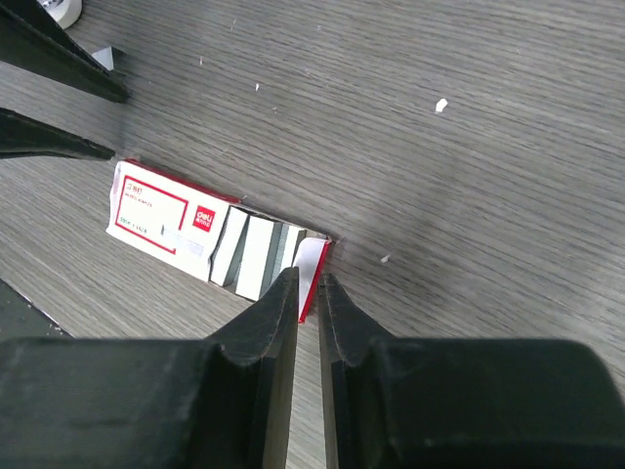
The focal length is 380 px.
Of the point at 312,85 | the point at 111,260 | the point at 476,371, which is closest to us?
the point at 476,371

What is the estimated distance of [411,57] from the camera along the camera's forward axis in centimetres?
14.6

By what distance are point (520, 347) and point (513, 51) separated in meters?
0.13

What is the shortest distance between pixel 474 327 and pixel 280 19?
15.0 cm

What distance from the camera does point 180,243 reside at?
0.580 feet

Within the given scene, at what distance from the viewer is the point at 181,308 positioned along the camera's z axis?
0.19 meters

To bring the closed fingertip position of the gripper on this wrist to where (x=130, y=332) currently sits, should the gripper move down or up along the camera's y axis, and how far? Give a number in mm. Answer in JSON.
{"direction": "down", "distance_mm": 36}

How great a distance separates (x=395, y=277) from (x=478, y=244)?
0.03 meters

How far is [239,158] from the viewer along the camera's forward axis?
176mm

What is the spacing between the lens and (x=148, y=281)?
7.92 inches

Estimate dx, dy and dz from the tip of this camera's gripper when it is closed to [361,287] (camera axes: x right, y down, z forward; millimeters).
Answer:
(22, 4, 8)

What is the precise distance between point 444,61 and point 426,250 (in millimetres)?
71

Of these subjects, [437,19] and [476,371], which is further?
[437,19]

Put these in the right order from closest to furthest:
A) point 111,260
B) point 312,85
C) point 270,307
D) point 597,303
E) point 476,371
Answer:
point 476,371 → point 270,307 → point 597,303 → point 312,85 → point 111,260

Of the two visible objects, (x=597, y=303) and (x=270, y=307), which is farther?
(x=597, y=303)

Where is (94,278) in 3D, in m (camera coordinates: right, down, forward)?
(-0.126, 0.026, 0.217)

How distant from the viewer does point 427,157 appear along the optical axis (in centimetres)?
14.5

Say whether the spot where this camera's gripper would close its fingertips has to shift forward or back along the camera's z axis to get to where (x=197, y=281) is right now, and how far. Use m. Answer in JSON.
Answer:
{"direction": "forward", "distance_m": 0.040}

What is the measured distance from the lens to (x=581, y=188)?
0.417 feet

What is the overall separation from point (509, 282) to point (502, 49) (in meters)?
0.08

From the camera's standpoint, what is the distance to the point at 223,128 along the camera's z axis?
179 millimetres

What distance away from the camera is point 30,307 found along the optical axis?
0.24 m

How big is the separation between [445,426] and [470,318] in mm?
123

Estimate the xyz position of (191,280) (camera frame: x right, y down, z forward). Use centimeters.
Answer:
(-6.1, 2.3, 19.0)

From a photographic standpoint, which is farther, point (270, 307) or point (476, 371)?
point (270, 307)

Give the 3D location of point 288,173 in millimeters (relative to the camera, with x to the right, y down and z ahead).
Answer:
(-11, -26, 168)

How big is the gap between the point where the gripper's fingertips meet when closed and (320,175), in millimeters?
45
